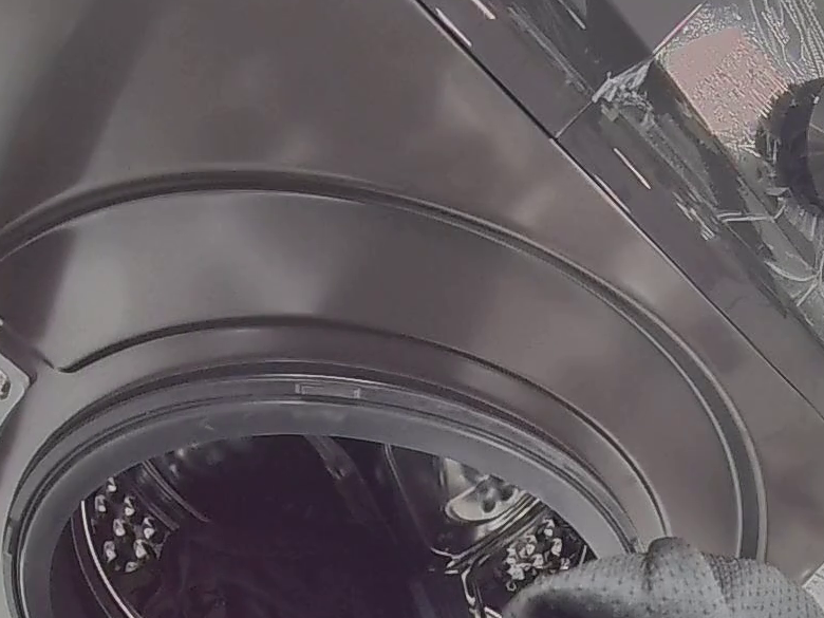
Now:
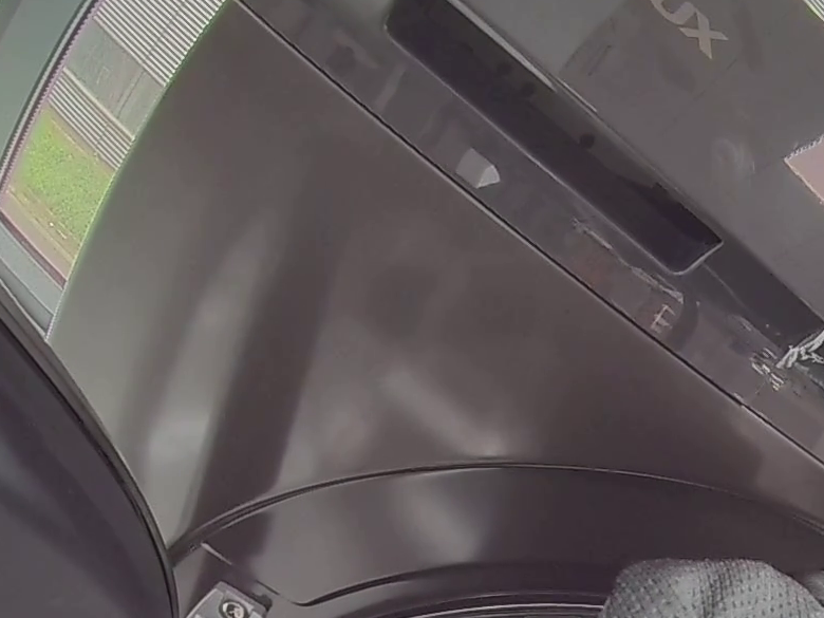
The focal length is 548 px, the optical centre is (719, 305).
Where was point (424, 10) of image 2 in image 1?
out of view
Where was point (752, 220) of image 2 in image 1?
out of view
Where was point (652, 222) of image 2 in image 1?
out of view
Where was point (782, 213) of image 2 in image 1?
out of view
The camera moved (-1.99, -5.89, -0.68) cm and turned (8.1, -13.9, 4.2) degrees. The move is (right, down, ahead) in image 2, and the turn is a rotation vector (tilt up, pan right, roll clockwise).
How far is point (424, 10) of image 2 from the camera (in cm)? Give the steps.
Same point in image 1: out of view, so can't triangulate
Estimated depth ≈ 12.8 cm
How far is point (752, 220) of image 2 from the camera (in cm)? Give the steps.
Same point in image 1: out of view, so can't triangulate
Estimated depth ≈ 16.5 cm
